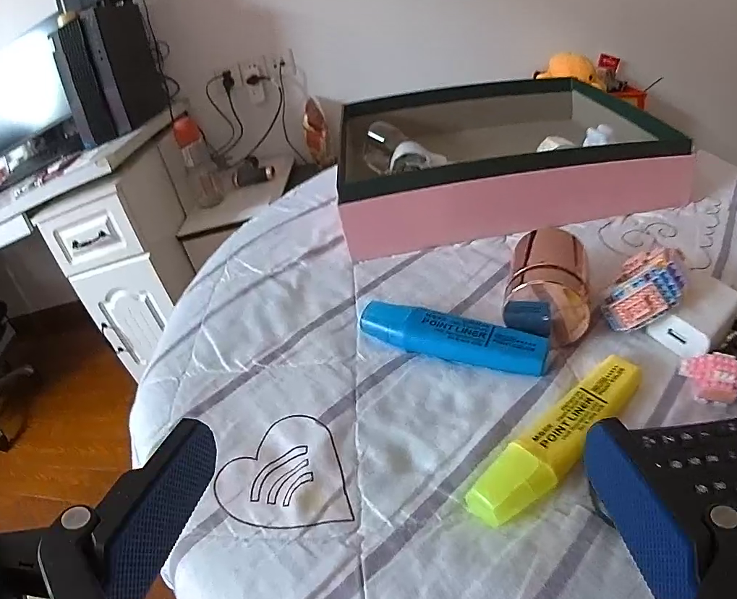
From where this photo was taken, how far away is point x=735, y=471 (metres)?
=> 0.12
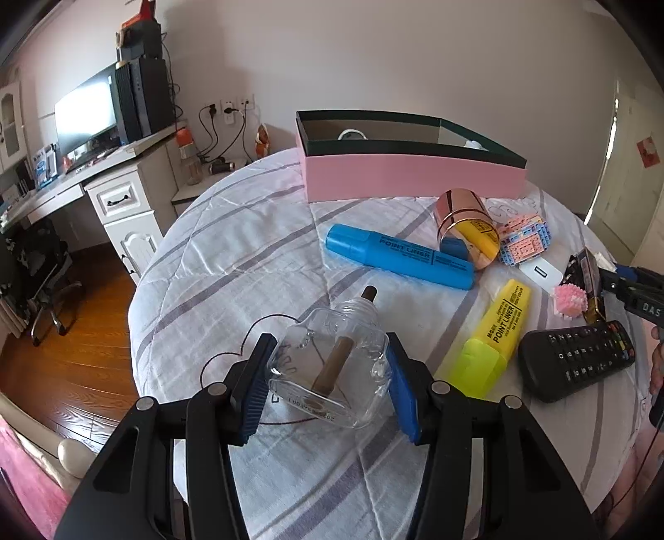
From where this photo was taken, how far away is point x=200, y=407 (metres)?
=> 0.06
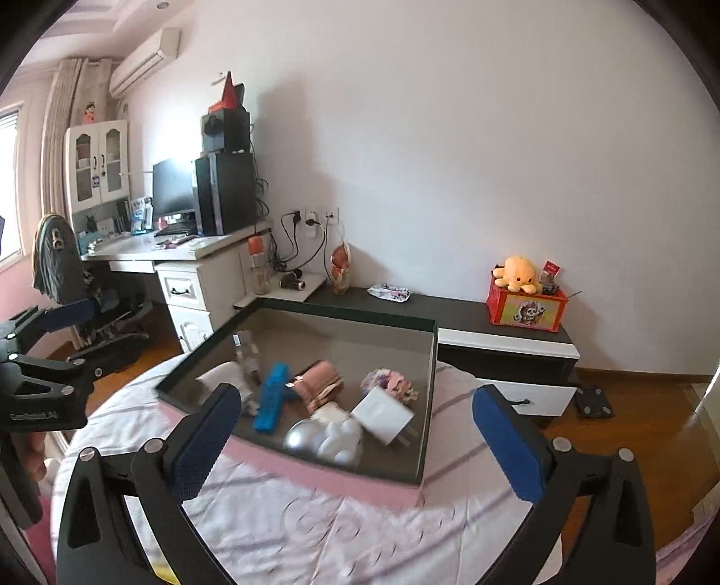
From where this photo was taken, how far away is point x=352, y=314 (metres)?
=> 0.39
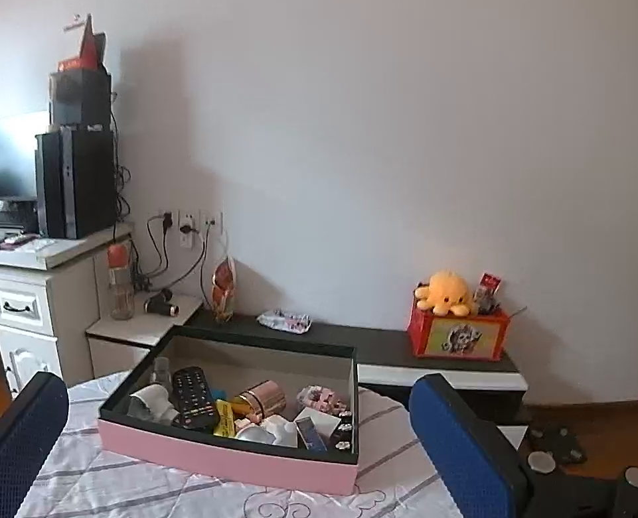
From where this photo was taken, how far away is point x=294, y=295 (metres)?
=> 1.53
